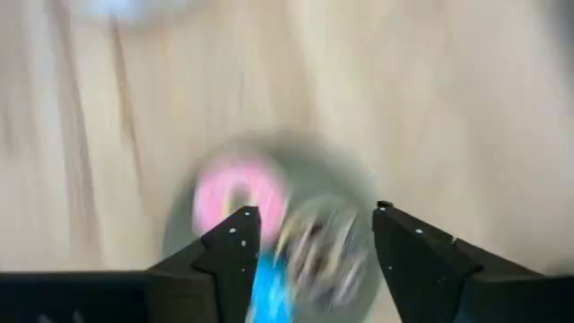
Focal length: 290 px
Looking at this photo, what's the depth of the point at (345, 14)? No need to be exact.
Around 285 millimeters
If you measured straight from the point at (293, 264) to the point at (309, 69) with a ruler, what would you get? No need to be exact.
Around 183 millimeters
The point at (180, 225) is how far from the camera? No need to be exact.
Around 259 millimeters
